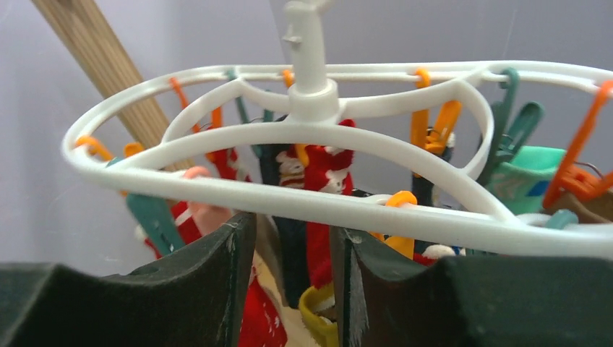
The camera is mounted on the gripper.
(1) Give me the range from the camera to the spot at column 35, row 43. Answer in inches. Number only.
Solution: 14.2
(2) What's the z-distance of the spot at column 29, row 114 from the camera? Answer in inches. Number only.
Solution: 14.7
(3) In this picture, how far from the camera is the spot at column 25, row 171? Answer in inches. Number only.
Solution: 15.1
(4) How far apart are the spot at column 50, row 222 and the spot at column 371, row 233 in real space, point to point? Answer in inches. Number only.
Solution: 18.9
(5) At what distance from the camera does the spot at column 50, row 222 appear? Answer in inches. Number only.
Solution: 16.4
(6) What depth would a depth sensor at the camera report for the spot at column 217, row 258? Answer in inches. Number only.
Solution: 3.4
